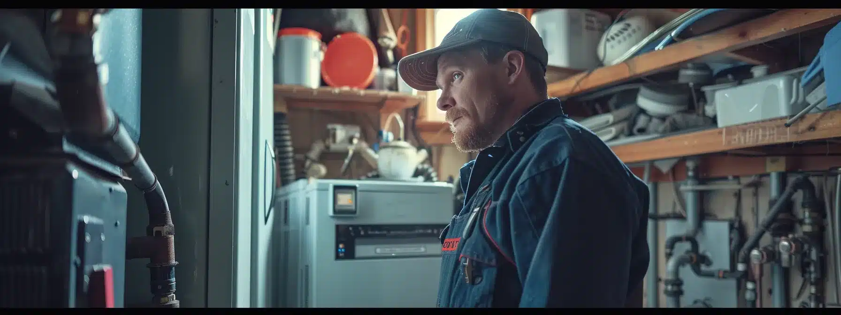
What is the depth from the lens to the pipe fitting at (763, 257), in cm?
225.8
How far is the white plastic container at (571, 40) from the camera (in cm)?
278.9
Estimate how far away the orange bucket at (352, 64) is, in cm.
290.4
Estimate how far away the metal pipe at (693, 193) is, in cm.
265.2
